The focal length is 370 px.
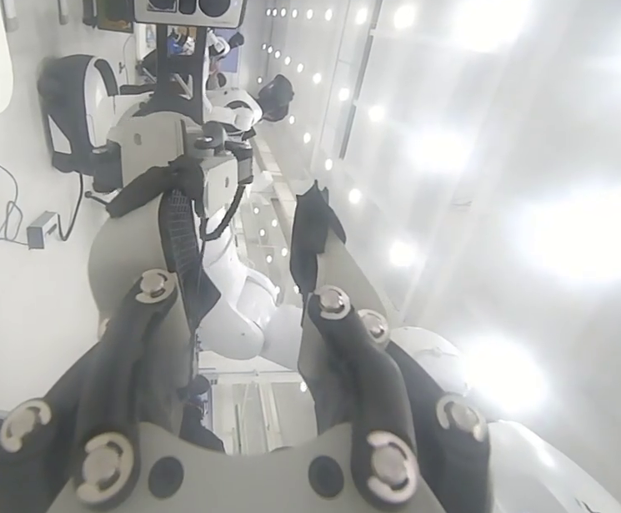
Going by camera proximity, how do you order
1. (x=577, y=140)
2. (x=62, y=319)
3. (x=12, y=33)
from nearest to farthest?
1. (x=12, y=33)
2. (x=62, y=319)
3. (x=577, y=140)

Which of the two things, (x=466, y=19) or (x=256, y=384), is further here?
(x=256, y=384)

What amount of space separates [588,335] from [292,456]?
4.963m

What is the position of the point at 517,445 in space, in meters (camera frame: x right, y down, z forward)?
(0.204, 0.187, 0.446)

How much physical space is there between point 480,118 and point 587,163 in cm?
124.2

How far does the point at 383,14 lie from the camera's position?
18.771ft

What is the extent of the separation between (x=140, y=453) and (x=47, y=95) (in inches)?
94.85

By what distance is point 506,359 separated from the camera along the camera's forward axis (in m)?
4.852

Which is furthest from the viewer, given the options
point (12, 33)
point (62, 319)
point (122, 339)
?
point (62, 319)

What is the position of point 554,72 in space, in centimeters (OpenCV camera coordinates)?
(254.7, -200.6, 419.2)

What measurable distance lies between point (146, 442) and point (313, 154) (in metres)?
7.438

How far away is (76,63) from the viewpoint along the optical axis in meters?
1.759

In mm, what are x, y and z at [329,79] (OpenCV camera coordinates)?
(316, -3381, 6790)

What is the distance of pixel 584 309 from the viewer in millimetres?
4226

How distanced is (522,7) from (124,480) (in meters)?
5.713

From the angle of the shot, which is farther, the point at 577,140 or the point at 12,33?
the point at 577,140

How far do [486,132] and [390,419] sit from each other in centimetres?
541.1

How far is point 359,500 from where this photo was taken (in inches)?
2.56

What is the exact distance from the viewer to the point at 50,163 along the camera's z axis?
1997 mm

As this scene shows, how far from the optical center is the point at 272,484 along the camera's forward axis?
0.065m

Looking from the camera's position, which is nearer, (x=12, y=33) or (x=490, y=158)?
(x=12, y=33)

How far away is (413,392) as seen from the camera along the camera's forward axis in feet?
0.280

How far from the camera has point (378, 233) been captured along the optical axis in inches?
242.85
